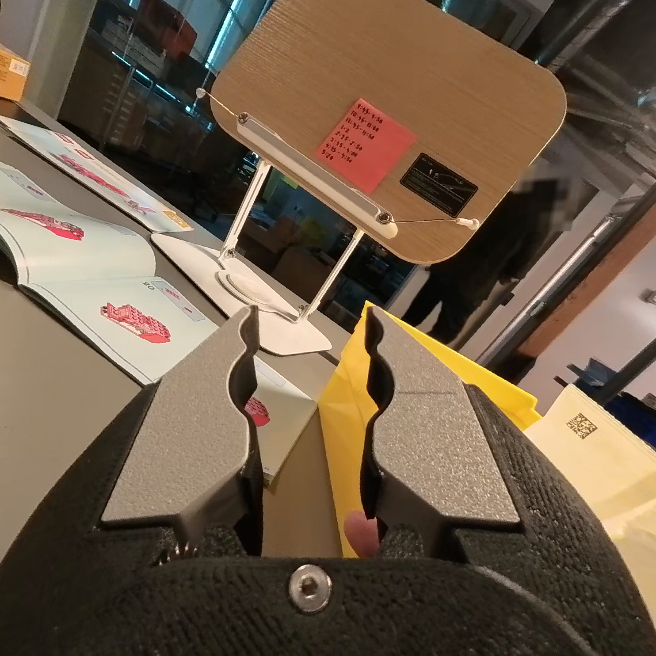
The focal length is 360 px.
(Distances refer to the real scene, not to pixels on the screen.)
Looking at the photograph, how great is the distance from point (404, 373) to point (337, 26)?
46.8 centimetres

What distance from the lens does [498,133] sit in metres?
0.377

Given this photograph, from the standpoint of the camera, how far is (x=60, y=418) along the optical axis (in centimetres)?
15.8

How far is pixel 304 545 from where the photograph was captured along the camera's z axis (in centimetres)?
18.4

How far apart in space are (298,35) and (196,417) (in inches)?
19.03

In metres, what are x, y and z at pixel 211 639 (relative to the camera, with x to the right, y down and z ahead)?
(-0.015, 0.040, 0.043)

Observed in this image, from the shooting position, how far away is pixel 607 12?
2.228 m

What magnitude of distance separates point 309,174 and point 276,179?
14.239 ft

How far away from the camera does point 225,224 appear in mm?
3882

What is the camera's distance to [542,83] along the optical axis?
14.84 inches

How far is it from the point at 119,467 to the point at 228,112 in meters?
0.441

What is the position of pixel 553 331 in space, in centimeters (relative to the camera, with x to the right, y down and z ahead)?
(161.2, 2.9, 263.4)

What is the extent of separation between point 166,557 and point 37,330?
0.195 metres

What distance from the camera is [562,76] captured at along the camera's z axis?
9.711ft

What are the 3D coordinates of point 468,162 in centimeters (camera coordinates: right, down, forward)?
(14.2, -16.9, 37.7)

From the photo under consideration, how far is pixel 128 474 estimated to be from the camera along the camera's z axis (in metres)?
0.068

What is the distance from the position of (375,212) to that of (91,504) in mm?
340

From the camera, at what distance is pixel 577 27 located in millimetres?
2388
